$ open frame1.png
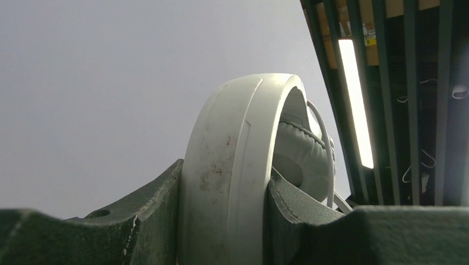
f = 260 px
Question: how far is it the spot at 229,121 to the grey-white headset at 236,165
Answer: Roughly 0.021 m.

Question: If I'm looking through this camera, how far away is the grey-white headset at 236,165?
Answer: Roughly 0.107 m.

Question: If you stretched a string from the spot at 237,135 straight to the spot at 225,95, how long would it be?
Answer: Roughly 0.027 m.

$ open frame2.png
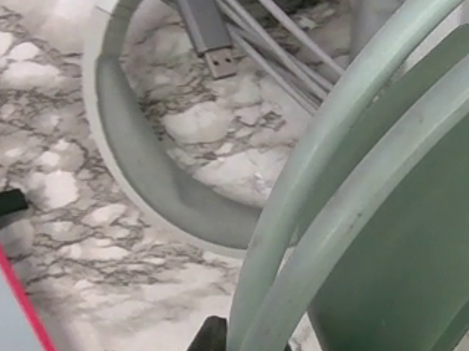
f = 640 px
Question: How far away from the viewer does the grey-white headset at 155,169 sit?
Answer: Roughly 0.336 m.

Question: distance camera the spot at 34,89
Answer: Roughly 0.387 m.

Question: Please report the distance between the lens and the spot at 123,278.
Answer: Roughly 0.377 m.

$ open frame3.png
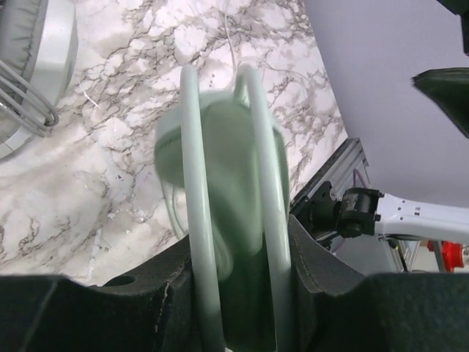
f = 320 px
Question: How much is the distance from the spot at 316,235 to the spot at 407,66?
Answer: Roughly 0.435 m.

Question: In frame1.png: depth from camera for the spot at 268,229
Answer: Roughly 0.104 m.

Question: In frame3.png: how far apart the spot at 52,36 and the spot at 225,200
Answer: Roughly 0.252 m.

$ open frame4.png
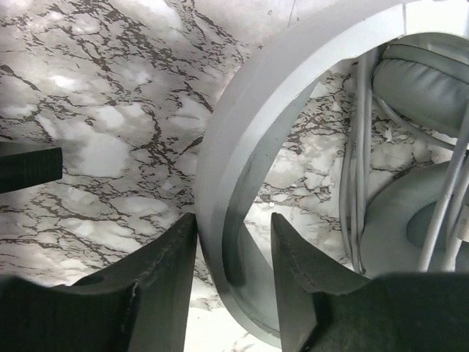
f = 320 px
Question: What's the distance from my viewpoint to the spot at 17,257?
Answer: Roughly 0.150 m.

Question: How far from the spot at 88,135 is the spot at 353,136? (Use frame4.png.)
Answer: Roughly 0.146 m.

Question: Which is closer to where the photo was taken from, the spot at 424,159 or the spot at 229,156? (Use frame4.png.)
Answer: The spot at 229,156.

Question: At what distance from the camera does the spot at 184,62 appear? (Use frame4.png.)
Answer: Roughly 0.147 m.

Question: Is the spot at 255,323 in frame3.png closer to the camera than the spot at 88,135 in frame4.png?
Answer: Yes.

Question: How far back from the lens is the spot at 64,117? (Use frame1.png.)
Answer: Roughly 0.477 m.

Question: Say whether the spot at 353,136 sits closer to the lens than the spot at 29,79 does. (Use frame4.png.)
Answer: No.

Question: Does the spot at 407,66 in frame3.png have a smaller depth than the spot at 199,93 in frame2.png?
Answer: No.

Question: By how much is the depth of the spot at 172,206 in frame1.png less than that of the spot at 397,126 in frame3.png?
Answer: 0.656 m.

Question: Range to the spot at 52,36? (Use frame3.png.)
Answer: Roughly 0.269 m.

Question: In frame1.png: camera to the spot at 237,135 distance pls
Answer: Roughly 0.112 m.

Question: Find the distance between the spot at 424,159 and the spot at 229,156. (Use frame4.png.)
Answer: Roughly 0.185 m.

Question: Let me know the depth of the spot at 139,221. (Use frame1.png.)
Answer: Roughly 0.071 m.

